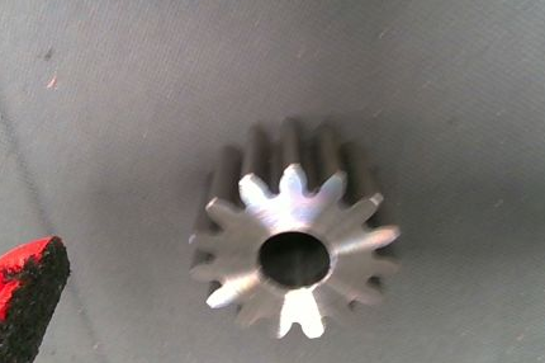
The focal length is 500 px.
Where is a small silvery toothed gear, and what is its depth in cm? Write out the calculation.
Position in the image: (275, 263)
Endpoints: (208, 198), (396, 265)
Apparent span = √((396 - 208)² + (265 - 198)²) = 200 px
Physical span ≈ 3.9 cm
Distance = focal length · physical span / apparent span = 500 · 3.9 / 200 = 9.8 cm
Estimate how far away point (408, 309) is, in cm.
13.5
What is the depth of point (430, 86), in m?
0.11
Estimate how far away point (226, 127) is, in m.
0.11
